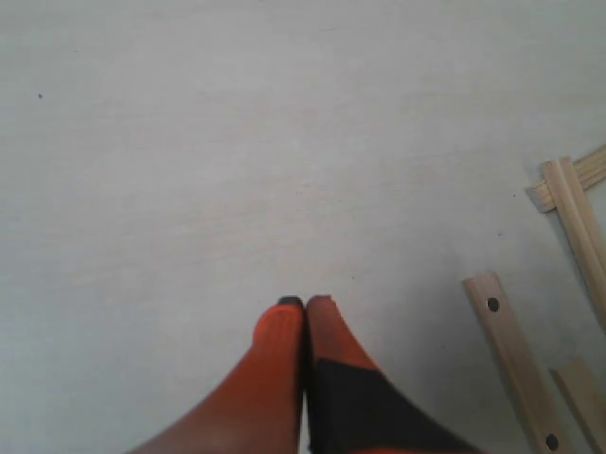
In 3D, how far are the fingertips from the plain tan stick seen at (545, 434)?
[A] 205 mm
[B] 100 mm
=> A
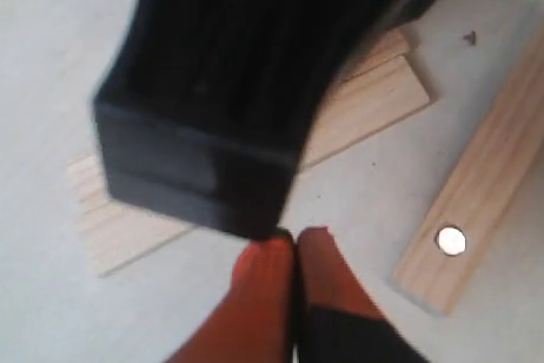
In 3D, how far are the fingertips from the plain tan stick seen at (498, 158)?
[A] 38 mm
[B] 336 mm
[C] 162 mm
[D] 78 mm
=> D
